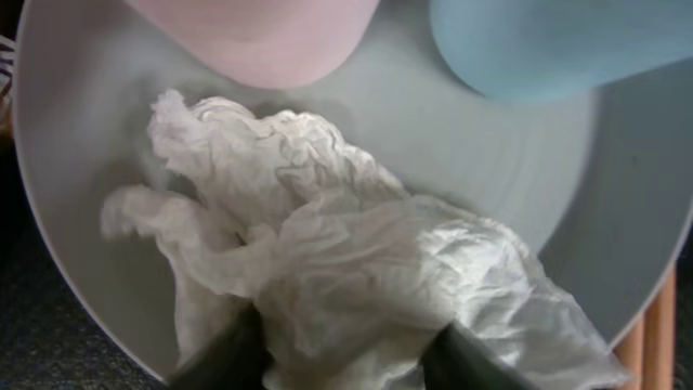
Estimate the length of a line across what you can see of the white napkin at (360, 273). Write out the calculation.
Physical span ≈ 13.9 cm
Edge pixels: (112, 195), (609, 352)
Span in pixels = √((609 - 112)² + (352 - 195)²) = 521 px
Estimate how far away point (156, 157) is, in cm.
10.8
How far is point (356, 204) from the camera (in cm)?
9.9
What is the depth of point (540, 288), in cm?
9.1
